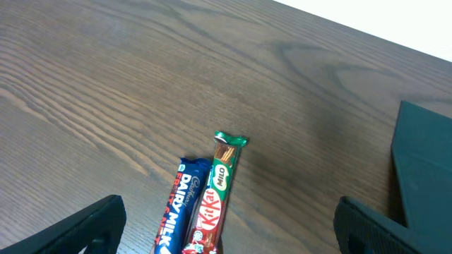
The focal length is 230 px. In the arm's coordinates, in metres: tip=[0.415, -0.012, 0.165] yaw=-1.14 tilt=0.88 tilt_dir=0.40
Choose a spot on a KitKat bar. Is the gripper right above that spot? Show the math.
KitKat bar: at (205, 233)
Where the gripper would land: (220, 222)
Error right in the picture ~ -0.015 m
Error up in the picture ~ -0.011 m
Picture right, in the arm's axes = (cos(yaw), sin(yaw)) = (cos(-1.14), sin(-1.14)) = (0.418, -0.909)
Picture up, in the arm's axes = (-sin(yaw), cos(yaw)) = (0.909, 0.418)
Move = error right * picture right + error up * picture up = -0.015 * (0.418, -0.909) + (-0.011) * (0.909, 0.418) = (-0.016, 0.009) m
Goal = tip + move = (0.415, -0.012) + (-0.016, 0.009) = (0.399, -0.003) m
Length of the move = sqrt((-0.016)**2 + 0.009**2) = 0.018 m
Lined up (within 0.02 m)? 0.018 < 0.02, so yes
